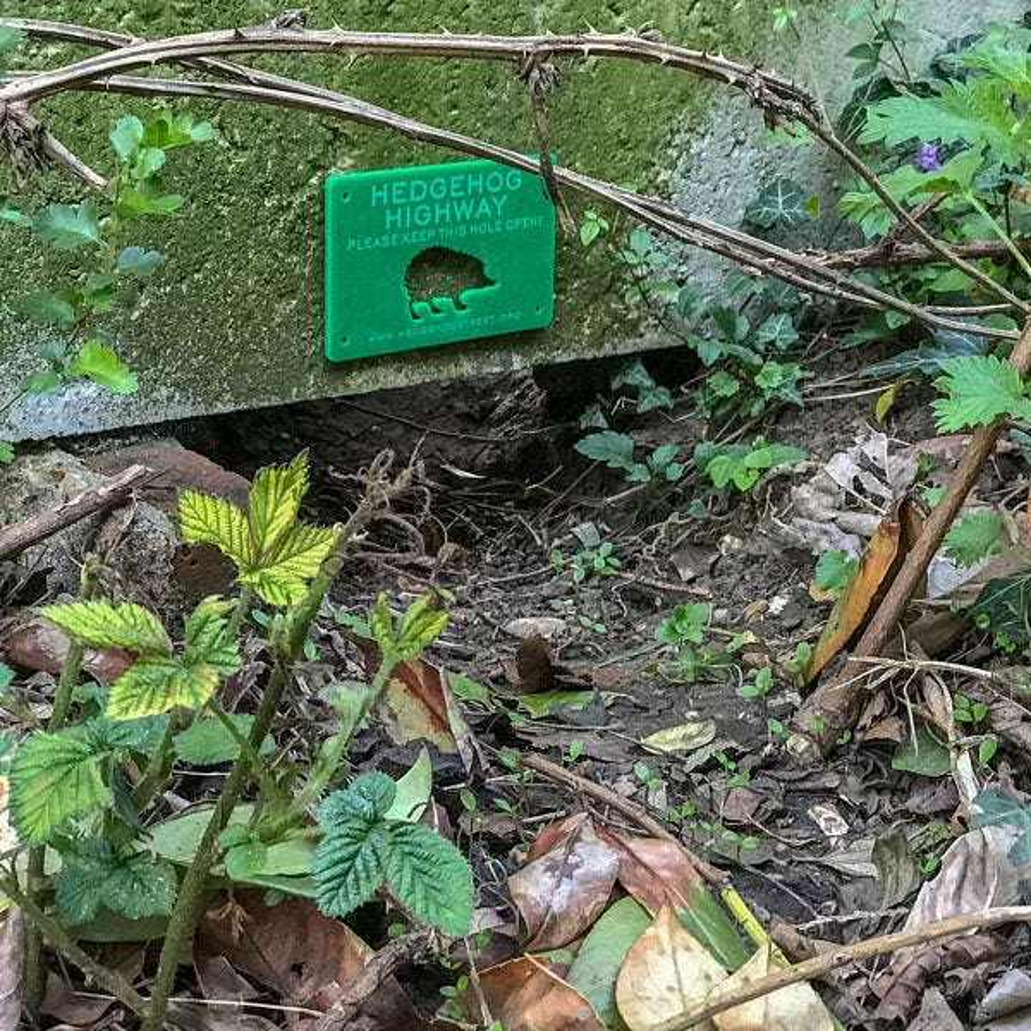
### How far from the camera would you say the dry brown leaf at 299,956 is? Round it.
around 77 centimeters

